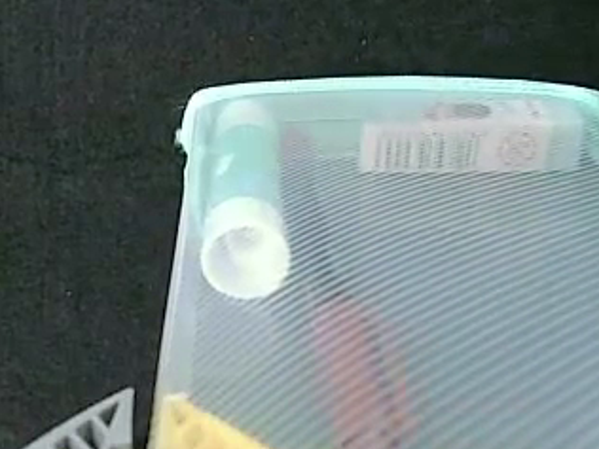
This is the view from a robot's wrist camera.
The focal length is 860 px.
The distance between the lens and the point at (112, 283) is 237 mm.
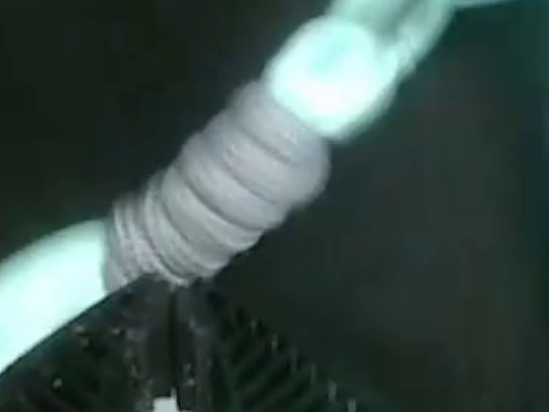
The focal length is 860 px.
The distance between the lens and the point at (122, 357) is 108 mm.
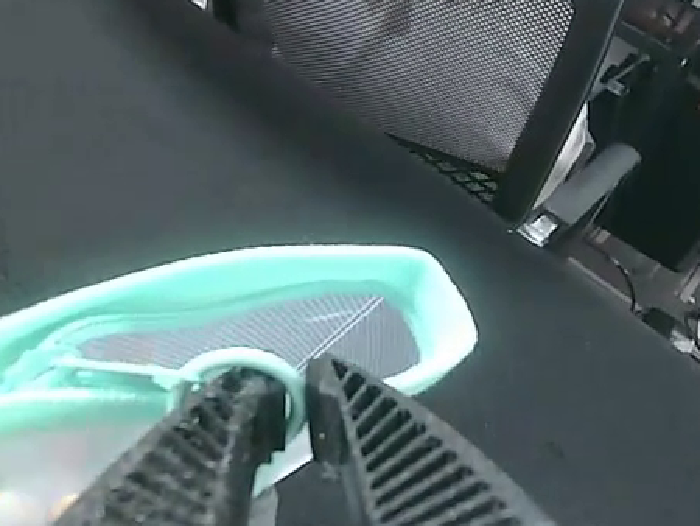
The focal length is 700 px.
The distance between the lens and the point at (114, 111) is 519 mm.
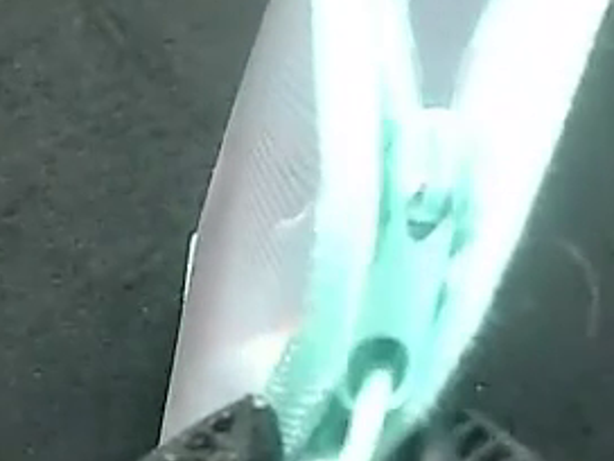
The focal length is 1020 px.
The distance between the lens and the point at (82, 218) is 316 mm.
